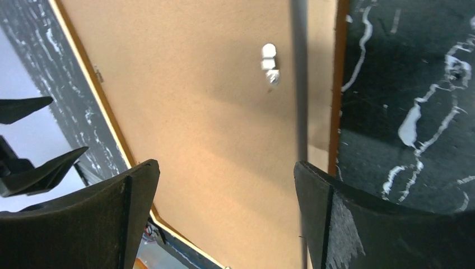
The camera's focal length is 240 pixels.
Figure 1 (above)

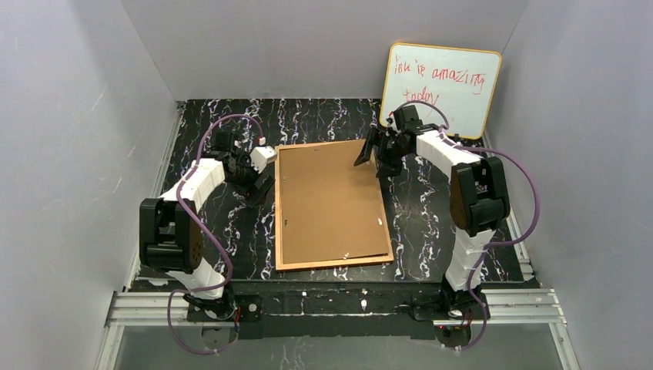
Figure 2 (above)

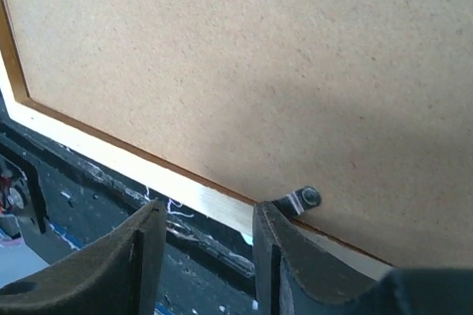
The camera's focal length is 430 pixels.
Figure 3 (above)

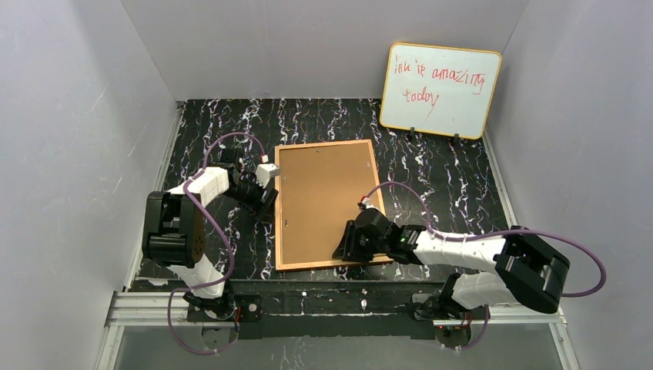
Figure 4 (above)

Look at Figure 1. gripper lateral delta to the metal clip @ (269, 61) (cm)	right by 3
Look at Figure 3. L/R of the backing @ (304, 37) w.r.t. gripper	right
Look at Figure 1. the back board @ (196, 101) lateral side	left
